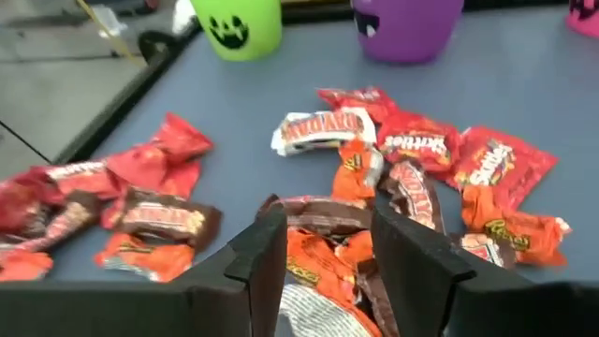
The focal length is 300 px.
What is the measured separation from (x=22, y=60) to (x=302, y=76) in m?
3.943

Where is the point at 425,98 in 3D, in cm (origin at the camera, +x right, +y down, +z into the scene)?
(13.6, -8.0, 33.2)

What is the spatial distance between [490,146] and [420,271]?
0.791 feet

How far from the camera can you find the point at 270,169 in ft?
0.953

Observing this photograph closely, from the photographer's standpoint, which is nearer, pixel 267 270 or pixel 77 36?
pixel 267 270

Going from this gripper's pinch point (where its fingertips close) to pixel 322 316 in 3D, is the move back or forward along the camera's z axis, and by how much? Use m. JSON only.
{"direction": "forward", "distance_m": 0.063}

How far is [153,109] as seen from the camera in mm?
395

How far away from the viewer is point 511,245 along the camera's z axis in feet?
0.608

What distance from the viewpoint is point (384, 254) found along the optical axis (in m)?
0.093

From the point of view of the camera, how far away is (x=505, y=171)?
0.242 m

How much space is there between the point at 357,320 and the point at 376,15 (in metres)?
0.313

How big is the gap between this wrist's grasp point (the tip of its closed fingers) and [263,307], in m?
0.045

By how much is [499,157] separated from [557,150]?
5.5cm

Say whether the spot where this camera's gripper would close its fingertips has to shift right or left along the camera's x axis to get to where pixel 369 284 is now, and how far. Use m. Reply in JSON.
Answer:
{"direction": "right", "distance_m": 0.029}

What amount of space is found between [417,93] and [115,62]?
305.5cm

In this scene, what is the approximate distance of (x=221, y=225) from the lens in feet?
0.834

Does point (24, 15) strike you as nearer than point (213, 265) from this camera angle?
No

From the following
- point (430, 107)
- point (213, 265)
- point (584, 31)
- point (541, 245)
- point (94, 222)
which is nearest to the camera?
point (213, 265)

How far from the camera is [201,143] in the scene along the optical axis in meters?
0.311

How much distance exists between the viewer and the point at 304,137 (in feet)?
0.903

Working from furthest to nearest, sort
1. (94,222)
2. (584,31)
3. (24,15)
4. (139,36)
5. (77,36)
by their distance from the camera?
(24,15) → (77,36) → (139,36) → (584,31) → (94,222)

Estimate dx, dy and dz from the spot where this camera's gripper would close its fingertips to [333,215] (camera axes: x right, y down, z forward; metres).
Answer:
(0.013, 0.013, 0.109)

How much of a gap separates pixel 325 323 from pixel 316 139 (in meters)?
0.154

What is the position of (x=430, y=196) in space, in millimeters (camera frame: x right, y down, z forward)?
(88, 17, 207)

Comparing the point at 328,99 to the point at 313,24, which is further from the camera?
the point at 313,24

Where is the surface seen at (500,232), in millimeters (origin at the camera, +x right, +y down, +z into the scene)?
(130, 40, 197)

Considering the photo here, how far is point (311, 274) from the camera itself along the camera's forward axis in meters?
0.198
